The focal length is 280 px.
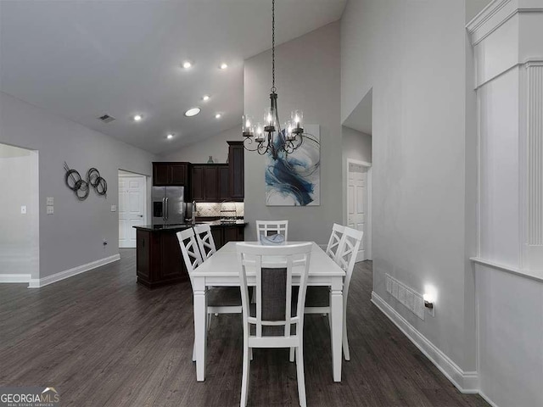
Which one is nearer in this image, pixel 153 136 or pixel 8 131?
pixel 8 131

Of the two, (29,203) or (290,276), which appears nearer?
(290,276)

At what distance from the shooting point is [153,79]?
181 inches

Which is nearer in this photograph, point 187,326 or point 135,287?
point 187,326

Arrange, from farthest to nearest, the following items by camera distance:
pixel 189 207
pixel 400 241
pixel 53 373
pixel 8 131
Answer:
pixel 189 207 → pixel 8 131 → pixel 400 241 → pixel 53 373

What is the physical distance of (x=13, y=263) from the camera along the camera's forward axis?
452 centimetres

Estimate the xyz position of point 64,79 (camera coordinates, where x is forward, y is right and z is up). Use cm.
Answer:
(388, -282, 170)

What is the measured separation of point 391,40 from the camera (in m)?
2.97

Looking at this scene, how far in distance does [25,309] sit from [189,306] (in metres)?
1.92

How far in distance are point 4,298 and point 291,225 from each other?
4202 millimetres

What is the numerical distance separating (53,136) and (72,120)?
0.55 m

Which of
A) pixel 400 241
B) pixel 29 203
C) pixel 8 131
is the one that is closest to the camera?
pixel 400 241

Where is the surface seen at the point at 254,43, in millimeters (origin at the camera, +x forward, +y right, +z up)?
(4801, -280, 2706)

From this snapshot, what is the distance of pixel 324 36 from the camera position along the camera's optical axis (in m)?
5.11

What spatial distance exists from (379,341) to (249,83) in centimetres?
453

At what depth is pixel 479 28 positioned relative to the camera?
181 cm

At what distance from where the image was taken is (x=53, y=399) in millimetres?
1828

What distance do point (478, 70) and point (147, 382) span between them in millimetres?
3063

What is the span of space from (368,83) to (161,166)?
6135 millimetres

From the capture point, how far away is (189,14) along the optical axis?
12.0ft

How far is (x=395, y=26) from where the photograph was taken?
286 centimetres

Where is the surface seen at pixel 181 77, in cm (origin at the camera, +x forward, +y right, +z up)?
(487, -154, 216)

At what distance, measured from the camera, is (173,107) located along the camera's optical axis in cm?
576
